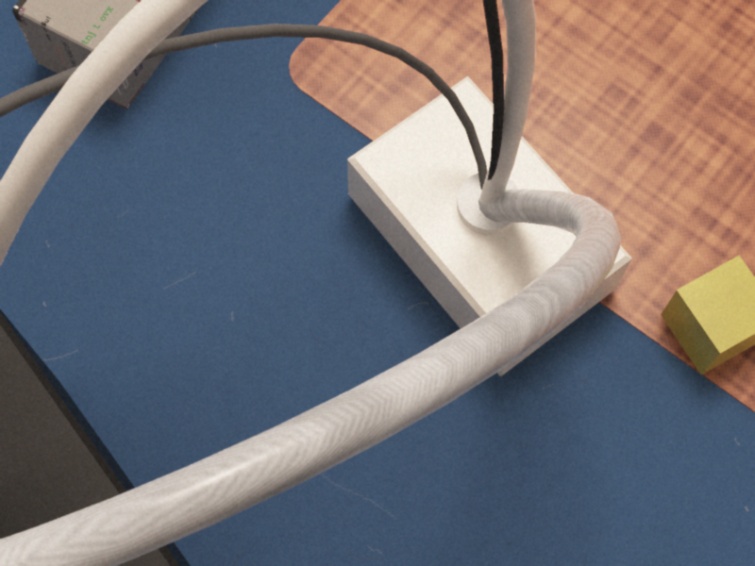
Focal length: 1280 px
Question: Distance of the block at [714, 314] relative to the point at [534, 484]? Reply in plain English.
Answer: Approximately 8.8 cm.

Question: Judge whether the point at [598, 221] lies more than 60 cm away from the camera.
Answer: no

Question: distance camera the block at [714, 314]
Reply in plain English.
Answer: That's 45.2 cm.

